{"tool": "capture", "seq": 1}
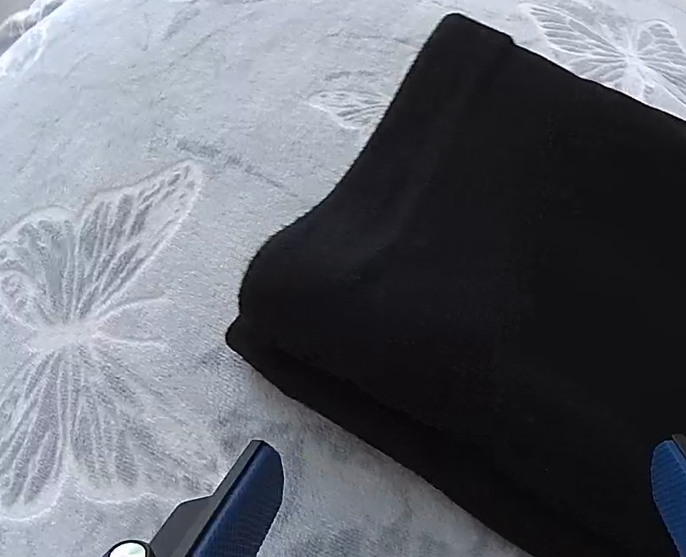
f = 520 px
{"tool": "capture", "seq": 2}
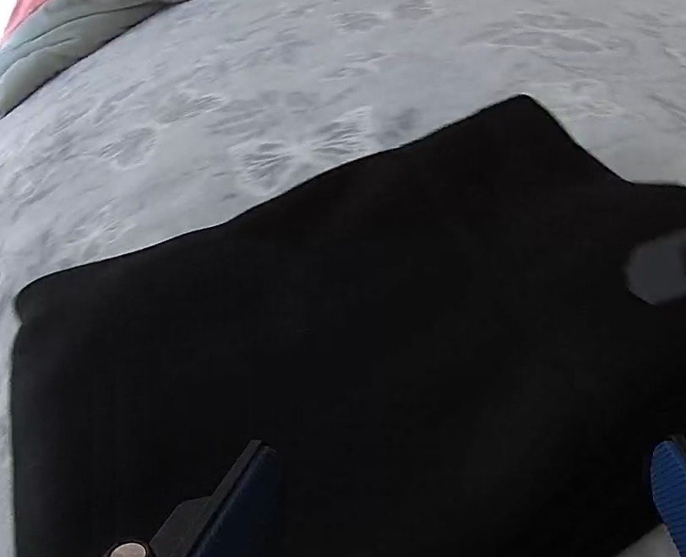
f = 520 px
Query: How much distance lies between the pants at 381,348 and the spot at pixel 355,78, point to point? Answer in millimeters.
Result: 318
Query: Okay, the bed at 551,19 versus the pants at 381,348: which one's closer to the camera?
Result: pants
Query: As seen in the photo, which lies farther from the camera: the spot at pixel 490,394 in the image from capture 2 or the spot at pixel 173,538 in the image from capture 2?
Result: spot at pixel 490,394 in the image from capture 2
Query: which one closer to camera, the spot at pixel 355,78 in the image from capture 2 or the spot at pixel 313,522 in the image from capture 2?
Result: spot at pixel 313,522 in the image from capture 2
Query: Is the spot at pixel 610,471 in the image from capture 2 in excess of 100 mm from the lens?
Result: yes
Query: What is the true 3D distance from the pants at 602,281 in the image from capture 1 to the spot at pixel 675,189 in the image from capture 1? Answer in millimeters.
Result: 56
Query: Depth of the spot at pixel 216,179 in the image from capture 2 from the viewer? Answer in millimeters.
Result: 368
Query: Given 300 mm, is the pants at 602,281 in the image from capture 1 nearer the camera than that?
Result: yes
